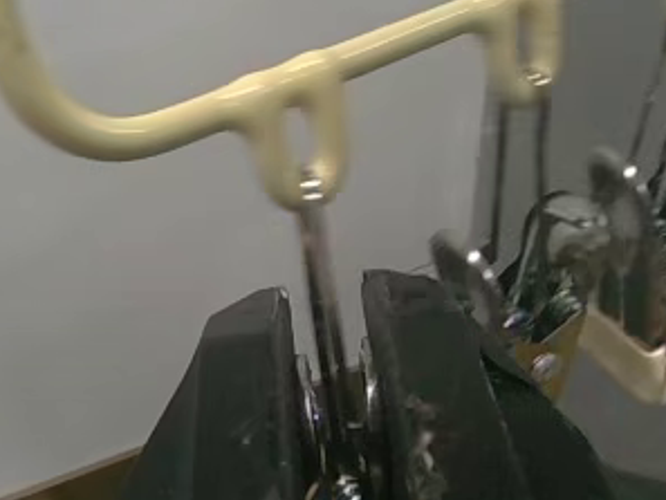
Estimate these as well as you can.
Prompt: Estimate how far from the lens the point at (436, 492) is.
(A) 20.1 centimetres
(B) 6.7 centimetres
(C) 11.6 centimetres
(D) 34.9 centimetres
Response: (B) 6.7 centimetres

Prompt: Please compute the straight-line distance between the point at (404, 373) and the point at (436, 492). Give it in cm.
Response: 1.4 centimetres

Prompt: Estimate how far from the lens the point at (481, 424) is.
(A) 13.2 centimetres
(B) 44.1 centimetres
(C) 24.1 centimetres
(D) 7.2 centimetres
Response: (D) 7.2 centimetres

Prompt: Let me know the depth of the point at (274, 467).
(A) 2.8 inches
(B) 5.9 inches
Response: (A) 2.8 inches

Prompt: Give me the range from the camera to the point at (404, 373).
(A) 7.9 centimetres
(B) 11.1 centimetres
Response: (A) 7.9 centimetres

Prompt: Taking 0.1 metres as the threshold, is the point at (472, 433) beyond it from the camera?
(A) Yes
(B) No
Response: (B) No

